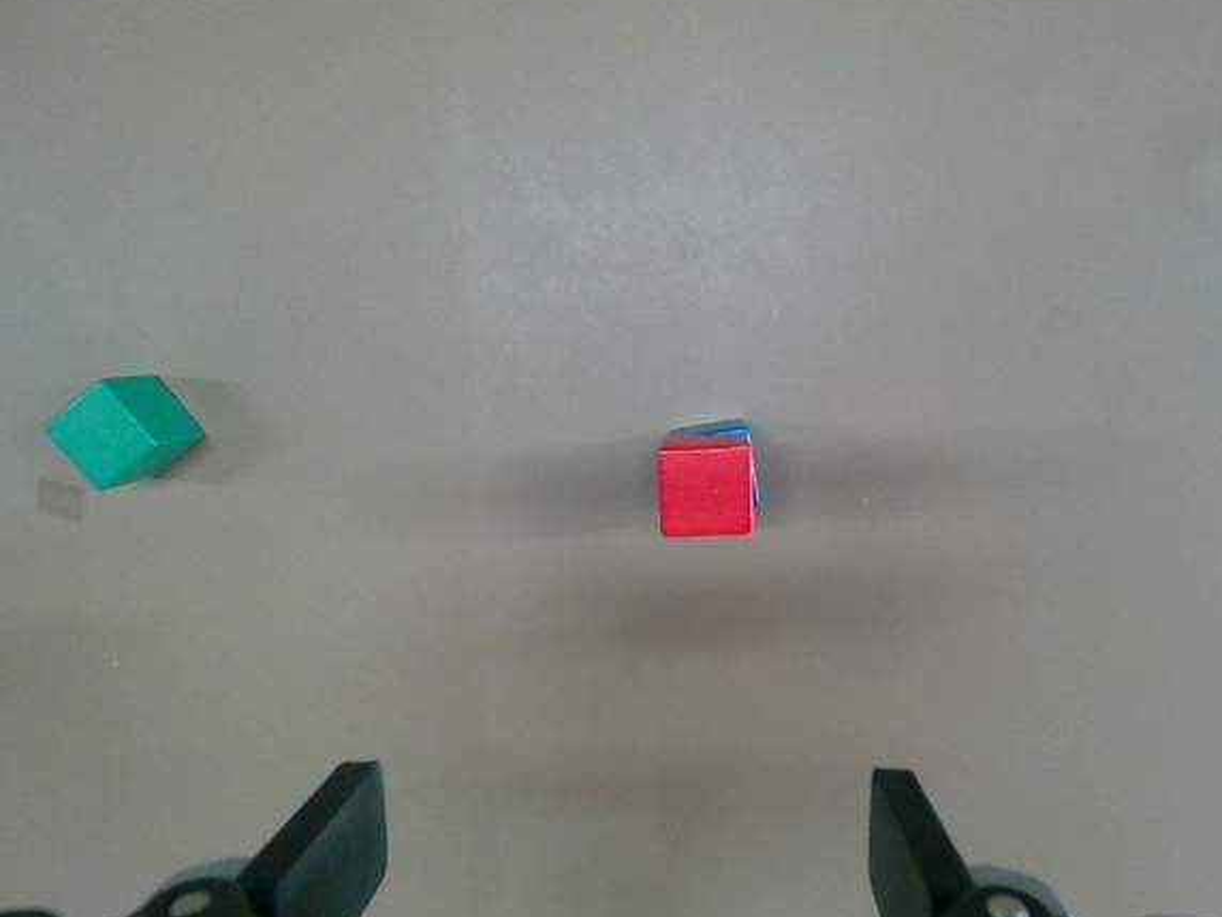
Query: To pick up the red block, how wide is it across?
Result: 48 millimetres
